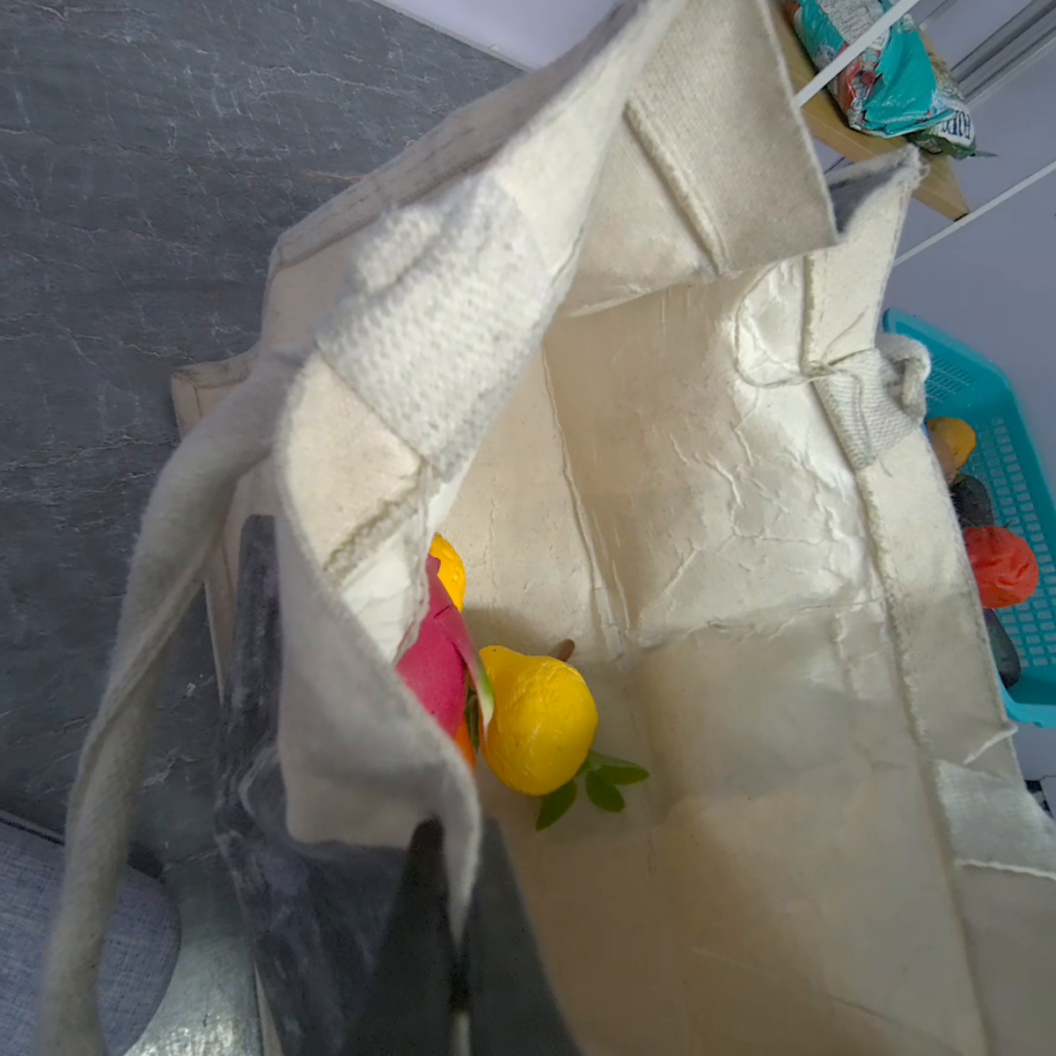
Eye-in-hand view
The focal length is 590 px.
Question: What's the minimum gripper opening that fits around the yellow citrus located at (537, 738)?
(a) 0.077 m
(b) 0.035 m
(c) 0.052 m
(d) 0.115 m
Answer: (c)

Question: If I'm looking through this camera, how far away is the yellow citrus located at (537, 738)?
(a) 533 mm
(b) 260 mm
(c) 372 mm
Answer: (b)

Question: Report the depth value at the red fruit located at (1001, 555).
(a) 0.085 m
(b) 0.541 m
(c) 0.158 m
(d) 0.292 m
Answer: (b)

